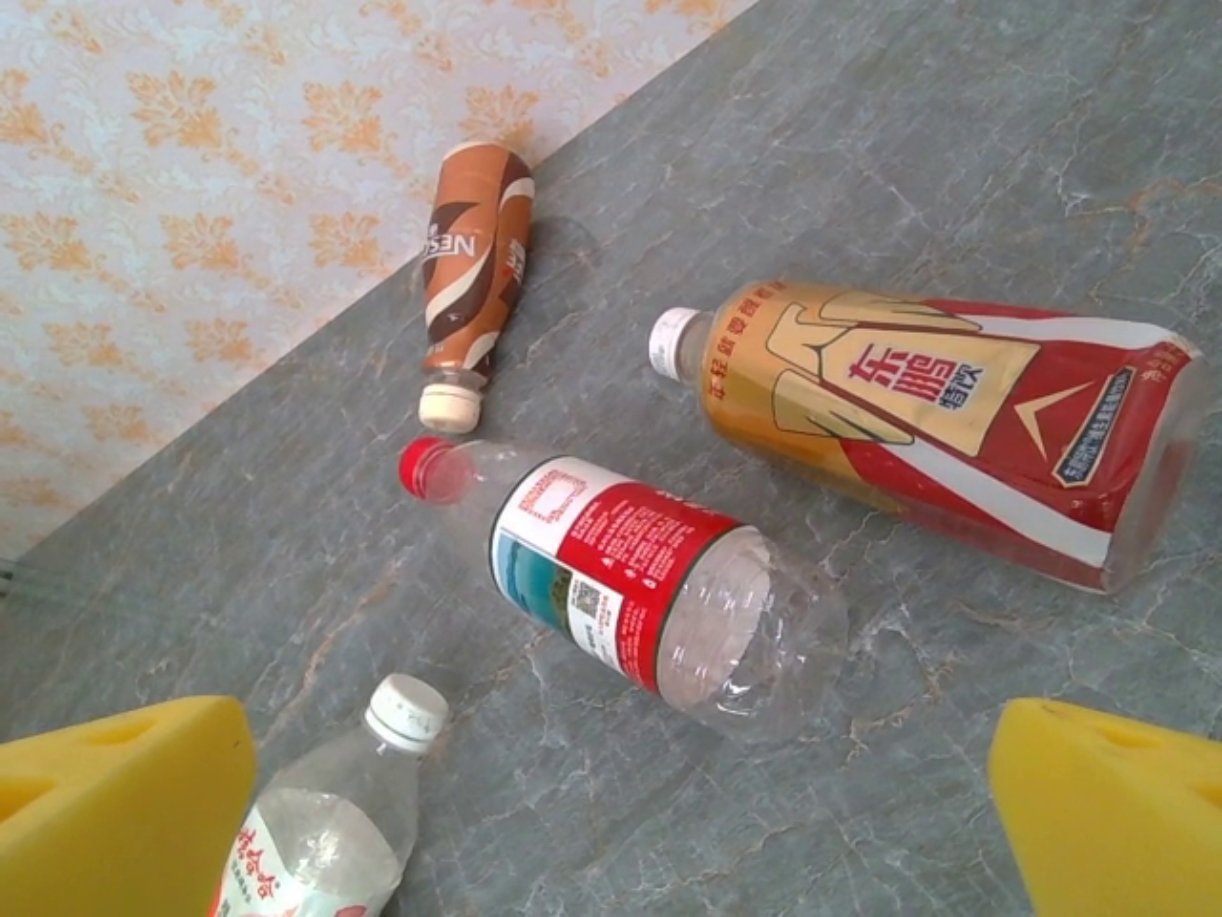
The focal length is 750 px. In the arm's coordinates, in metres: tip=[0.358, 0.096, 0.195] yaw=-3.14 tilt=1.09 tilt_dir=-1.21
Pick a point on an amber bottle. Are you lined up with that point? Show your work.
Amber bottle: pixel (936, 411)
Going straight down, the gripper lands at: (957, 815)
Gap right in the picture ≈ 0.030 m, after correcting for the viewing angle (in raw pixels, the point is left of the landing spot)
Gap up in the picture ≈ 0.099 m
Picture right, in the arm's axes = (cos(yaw), sin(yaw)) = (cos(-3.14), sin(-3.14)) = (-1.000, -0.002)
Picture up, in the arm's axes = (-sin(yaw), cos(yaw)) = (0.002, -1.000)
Move = gap right × picture right + gap up × picture up = 0.030 × (-1.000, -0.002) + 0.099 × (0.002, -1.000) = (-0.030, -0.099) m
Target = tip + move = (0.358, 0.096) + (-0.030, -0.099) = (0.328, -0.003) m
Distance to move = √((-0.030)² + (-0.099)²) = 0.103 m
Lined up (within 0.02 m)? 0.103 ≥ 0.02, so no
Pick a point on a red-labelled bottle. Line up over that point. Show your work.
Red-labelled bottle: pixel (650, 583)
Going straight down, the gripper lands at: (957, 815)
Gap right in the picture ≈ -0.067 m
Gap up in the picture ≈ 0.069 m
Picture right, in the arm's axes = (cos(yaw), sin(yaw)) = (cos(-3.14), sin(-3.14)) = (-1.000, -0.002)
Picture up, in the arm's axes = (-sin(yaw), cos(yaw)) = (0.002, -1.000)
Move = gap right × picture right + gap up × picture up = -0.067 × (-1.000, -0.002) + 0.069 × (0.002, -1.000) = (0.067, -0.069) m
Target = tip + move = (0.358, 0.096) + (0.067, -0.069) = (0.425, 0.027) m
Distance to move = √(0.067² + (-0.069)²) = 0.096 m
Lined up before the move (within 0.02 m)? 0.096 ≥ 0.02, so no
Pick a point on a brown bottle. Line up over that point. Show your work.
Brown bottle: pixel (472, 258)
Going straight down, the gripper lands at: (957, 815)
Gap right in the picture ≈ -0.179 m
Gap up in the picture ≈ 0.278 m
Picture right, in the arm's axes = (cos(yaw), sin(yaw)) = (cos(-3.14), sin(-3.14)) = (-1.000, -0.002)
Picture up, in the arm's axes = (-sin(yaw), cos(yaw)) = (0.002, -1.000)
Move = gap right × picture right + gap up × picture up = -0.179 × (-1.000, -0.002) + 0.278 × (0.002, -1.000) = (0.180, -0.278) m
Target = tip + move = (0.358, 0.096) + (0.180, -0.278) = (0.538, -0.182) m
Distance to move = √(0.180² + (-0.278)²) = 0.331 m
Lined up before the move (within 0.02 m)? 0.331 ≥ 0.02, so no
